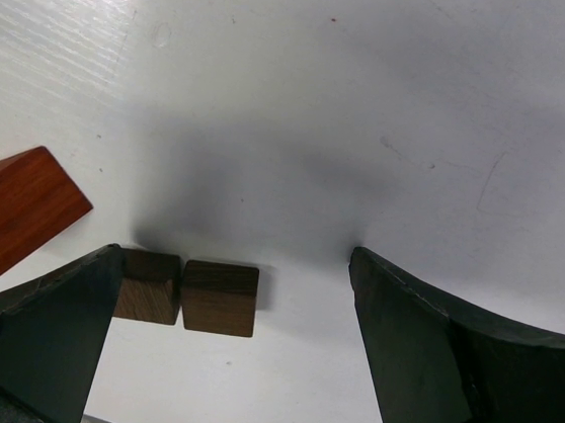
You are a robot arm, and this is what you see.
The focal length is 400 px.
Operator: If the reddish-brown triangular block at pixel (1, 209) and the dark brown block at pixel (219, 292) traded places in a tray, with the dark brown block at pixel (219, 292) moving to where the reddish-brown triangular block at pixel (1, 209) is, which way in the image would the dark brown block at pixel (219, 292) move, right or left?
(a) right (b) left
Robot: (b) left
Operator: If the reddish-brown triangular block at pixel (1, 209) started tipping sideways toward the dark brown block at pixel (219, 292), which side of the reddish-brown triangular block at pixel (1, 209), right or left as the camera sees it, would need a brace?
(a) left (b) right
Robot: (b) right
